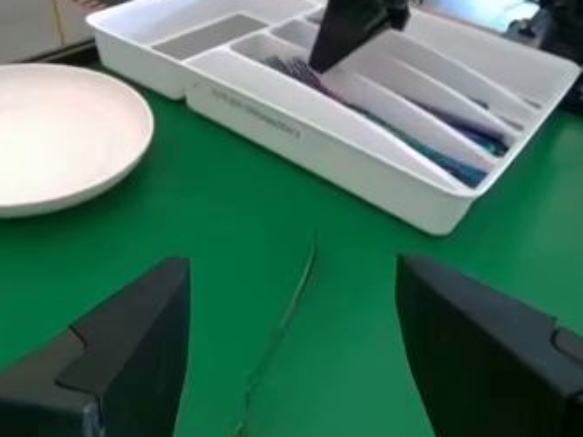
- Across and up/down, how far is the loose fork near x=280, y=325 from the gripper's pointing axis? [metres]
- right: 0.012 m, down: 0.128 m
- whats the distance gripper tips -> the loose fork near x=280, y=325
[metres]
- 0.221 m
